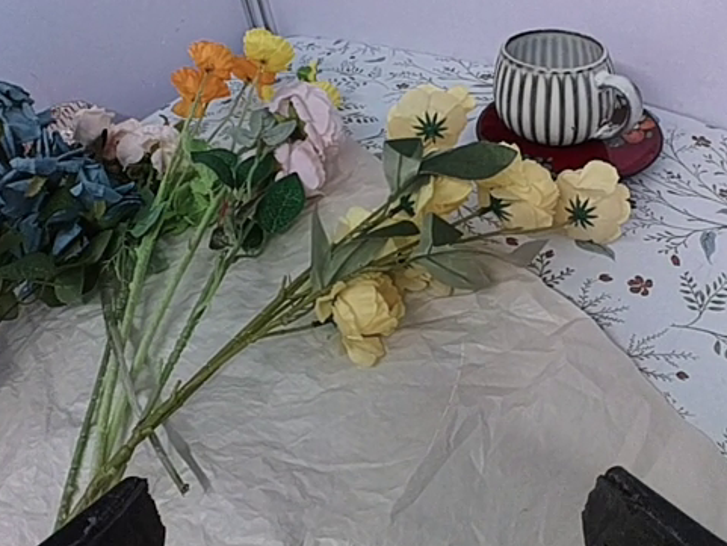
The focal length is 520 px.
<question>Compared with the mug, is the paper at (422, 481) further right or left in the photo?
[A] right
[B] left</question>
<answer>B</answer>
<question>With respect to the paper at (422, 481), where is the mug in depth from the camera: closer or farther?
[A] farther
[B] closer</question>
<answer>A</answer>
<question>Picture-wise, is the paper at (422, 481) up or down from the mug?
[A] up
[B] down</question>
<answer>B</answer>
